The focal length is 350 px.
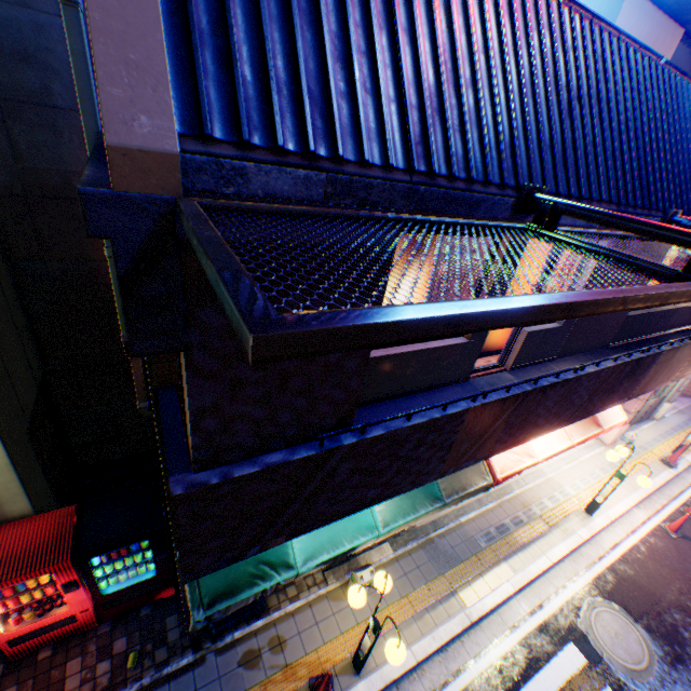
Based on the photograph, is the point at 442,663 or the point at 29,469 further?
the point at 442,663

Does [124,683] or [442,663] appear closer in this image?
[124,683]

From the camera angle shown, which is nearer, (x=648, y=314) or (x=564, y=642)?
(x=564, y=642)

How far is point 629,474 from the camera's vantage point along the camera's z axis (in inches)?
436

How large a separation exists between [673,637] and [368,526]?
25.6ft

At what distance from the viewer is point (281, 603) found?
653 cm

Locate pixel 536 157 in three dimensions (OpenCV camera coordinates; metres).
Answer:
(1.46, -1.44, 2.65)

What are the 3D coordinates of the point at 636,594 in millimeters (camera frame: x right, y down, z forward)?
(6744, 5768, 8008)

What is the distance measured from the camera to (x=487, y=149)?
2.38m

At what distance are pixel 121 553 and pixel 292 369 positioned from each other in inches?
211

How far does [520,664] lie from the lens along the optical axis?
21.3 ft

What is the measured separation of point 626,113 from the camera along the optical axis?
11.0ft

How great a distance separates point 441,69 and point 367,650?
7.25 metres

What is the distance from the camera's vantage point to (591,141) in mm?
3049

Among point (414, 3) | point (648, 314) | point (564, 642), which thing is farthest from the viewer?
point (648, 314)

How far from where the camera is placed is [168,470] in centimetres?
245

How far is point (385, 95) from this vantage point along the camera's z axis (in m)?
1.97

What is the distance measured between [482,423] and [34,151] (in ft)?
23.6

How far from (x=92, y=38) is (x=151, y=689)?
780 centimetres

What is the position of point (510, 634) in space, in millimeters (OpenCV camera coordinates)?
(3282, 5757, 6887)

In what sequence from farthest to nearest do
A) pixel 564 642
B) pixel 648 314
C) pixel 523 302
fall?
pixel 648 314 → pixel 564 642 → pixel 523 302

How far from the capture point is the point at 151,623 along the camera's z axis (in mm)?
5953

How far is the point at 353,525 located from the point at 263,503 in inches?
109
